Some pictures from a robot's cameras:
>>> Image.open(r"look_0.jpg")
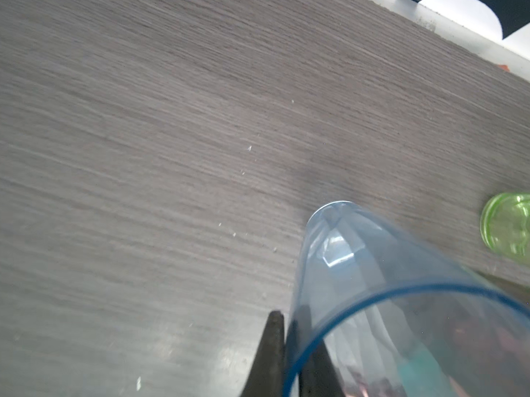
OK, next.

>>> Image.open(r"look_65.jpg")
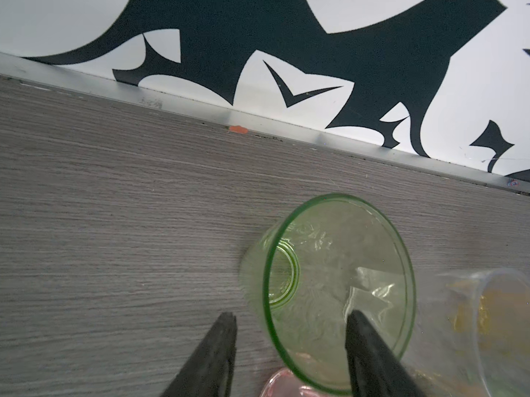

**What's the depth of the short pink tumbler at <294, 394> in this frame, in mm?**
229mm

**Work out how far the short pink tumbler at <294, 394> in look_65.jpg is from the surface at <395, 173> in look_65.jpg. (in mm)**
265mm

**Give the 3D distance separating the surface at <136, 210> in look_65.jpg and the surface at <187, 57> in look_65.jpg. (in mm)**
140mm

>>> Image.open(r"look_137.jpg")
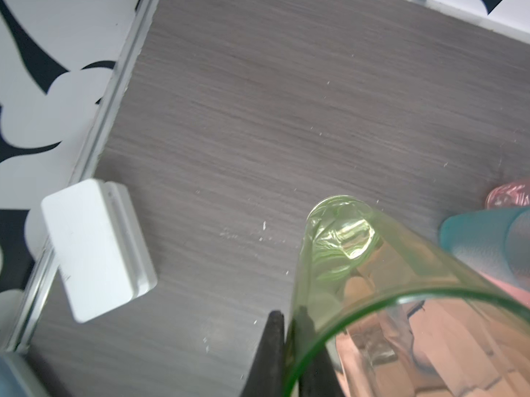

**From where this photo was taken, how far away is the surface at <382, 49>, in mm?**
340mm

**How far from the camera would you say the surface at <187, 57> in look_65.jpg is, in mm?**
233mm

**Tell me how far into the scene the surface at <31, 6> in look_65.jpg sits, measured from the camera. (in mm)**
203mm

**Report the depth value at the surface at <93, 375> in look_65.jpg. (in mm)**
198mm

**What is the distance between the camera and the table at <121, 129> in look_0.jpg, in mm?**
213mm

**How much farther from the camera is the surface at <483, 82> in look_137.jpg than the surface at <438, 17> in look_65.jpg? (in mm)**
155mm

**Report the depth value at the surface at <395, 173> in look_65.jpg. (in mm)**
317mm

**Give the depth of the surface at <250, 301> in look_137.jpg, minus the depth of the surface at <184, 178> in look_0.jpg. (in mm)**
120mm

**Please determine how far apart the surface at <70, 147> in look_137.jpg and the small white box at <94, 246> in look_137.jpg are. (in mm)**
188mm

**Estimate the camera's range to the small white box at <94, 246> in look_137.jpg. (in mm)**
299mm

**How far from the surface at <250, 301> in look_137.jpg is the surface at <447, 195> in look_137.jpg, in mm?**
309mm

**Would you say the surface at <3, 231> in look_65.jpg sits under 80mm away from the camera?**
no

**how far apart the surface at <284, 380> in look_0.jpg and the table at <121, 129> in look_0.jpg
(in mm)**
213mm

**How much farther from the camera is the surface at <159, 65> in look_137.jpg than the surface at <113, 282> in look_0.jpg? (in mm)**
139mm

